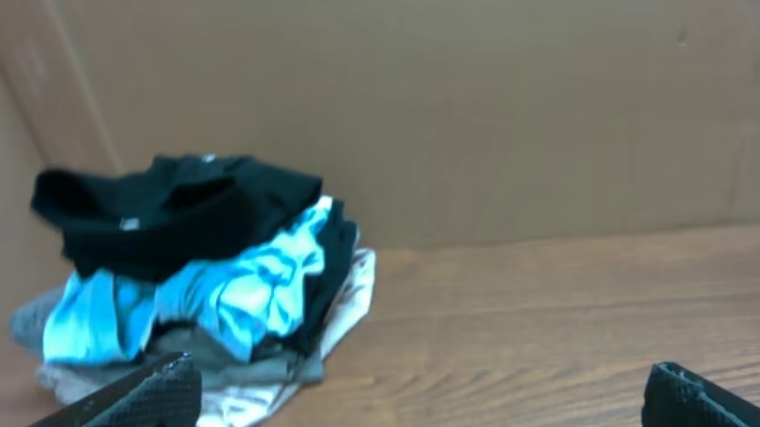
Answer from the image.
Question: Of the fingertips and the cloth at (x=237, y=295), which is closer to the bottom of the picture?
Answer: the fingertips

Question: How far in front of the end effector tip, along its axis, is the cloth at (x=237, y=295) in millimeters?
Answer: 235 millimeters

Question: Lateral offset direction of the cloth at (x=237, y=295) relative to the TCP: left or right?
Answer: left

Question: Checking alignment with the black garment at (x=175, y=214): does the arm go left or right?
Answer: left

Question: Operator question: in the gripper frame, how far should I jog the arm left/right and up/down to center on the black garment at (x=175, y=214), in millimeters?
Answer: left: 181 millimeters; down: 76 millimeters

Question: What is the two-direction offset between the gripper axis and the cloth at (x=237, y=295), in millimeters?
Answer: left: 150 millimeters; down: 149 millimeters

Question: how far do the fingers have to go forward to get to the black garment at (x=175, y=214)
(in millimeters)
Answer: 232 millimeters

